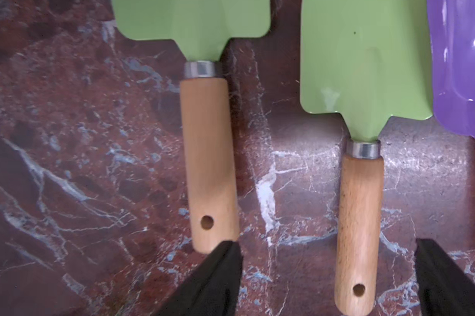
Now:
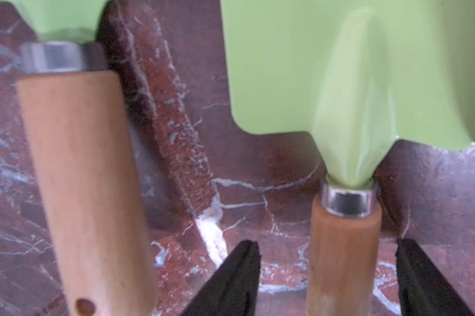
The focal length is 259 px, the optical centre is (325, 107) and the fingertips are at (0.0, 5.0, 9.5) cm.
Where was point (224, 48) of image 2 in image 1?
[298, 63]
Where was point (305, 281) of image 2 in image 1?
[330, 229]
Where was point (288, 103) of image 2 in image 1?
[331, 95]
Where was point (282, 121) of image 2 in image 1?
[327, 106]
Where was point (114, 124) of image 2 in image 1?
[226, 109]
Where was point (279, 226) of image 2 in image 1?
[314, 185]
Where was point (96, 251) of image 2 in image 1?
[218, 183]
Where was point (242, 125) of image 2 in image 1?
[305, 108]
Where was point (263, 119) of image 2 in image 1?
[317, 104]
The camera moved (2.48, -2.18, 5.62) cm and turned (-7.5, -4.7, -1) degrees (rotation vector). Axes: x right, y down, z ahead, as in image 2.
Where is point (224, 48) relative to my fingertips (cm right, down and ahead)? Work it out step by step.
In image 1: (298, 63)
Lens distortion: small
With the camera's turn undone = (298, 63) rotated by (7.5, 4.7, 1) degrees = (320, 27)
Shift in x = 320 - 224 = 96 px
Pixels from centre = 320 - 325 = -5 px
Depth = (focal length * move right - pixels from centre * move ahead) / shift = (259 * 2.48 - (-5) * 5.62) / 96 = (642.32 - (-28.1)) / 96 = 670.42 / 96 = 7.0 cm
Right of the camera = (x - centre x) * depth / focal length = (224 - 325) * 7.0 / 259 = -2.7 cm
Down from the camera = (y - centre y) * depth / focal length = (48 - 107) * 7.0 / 259 = -1.6 cm
From the fingertips = (right, down, depth) - fingertips = (-2.7, -1.6, 7.0) - (0.0, 5.0, 9.5) = (-2.7, -6.6, -2.5) cm
Between the fingers? no
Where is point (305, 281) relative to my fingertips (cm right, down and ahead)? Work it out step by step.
In image 1: (330, 229)
Lens distortion: small
With the camera's turn undone = (330, 229) rotated by (7.5, 4.7, 1) degrees = (349, 190)
Shift in y = 190 - 281 = -91 px
Pixels from centre = 190 - 107 = 83 px
Depth = (focal length * move down - pixels from centre * move ahead) / shift = (259 * (-2.18) - 83 * 5.62) / (-91) = (-564.62 - 466.46) / (-91) = -1031.08 / (-91) = 11.3 cm
Right of the camera: about -0.9 cm
Down from the camera: about 7.1 cm
From the fingertips = (right, down, depth) - fingertips = (-0.9, 7.1, 11.3) - (0.0, 5.0, 9.5) = (-0.9, 2.1, 1.8) cm
Between the fingers? no
